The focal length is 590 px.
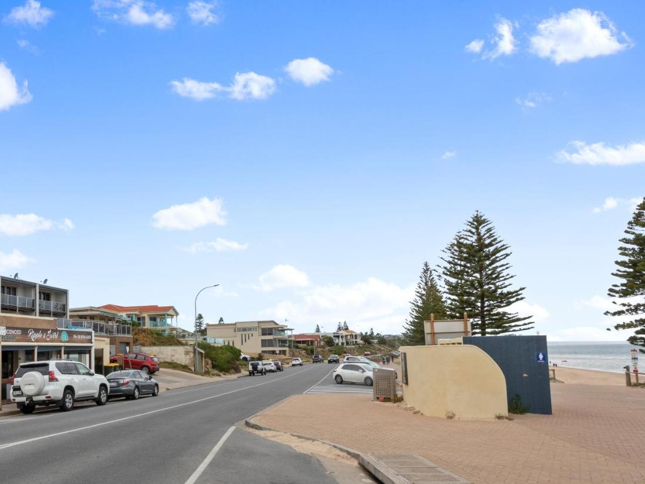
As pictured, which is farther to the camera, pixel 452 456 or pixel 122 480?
pixel 452 456

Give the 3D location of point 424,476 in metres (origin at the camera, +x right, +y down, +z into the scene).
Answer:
(1.43, 3.31, 8.43)

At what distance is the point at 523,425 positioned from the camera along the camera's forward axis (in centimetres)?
1443

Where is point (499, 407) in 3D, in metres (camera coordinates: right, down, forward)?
(4.59, 4.30, 15.55)

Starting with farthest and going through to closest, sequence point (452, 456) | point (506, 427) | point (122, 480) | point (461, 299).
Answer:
point (461, 299) → point (506, 427) → point (452, 456) → point (122, 480)

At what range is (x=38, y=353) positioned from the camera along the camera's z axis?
29.2m

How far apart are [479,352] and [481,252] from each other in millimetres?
37804

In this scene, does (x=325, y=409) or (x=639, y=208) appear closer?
(x=325, y=409)

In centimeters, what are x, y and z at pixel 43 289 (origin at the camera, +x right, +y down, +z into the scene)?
(-2424, 413, 5058)

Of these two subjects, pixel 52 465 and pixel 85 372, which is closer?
pixel 52 465

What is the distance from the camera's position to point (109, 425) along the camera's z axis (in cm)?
1482

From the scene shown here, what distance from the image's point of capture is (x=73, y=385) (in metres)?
21.0

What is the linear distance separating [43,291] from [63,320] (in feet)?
50.8

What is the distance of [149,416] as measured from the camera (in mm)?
17398

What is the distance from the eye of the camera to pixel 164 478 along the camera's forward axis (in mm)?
8235

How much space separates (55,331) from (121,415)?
13.5 meters

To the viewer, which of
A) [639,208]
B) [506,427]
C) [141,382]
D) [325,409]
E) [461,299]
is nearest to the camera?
[506,427]

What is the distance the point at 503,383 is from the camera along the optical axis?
1572 cm

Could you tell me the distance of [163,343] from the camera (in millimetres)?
64955

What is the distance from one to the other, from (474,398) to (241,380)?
113 feet

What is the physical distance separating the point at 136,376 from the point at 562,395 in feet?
62.6

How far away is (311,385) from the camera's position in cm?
3524

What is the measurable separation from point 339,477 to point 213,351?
56.2 meters
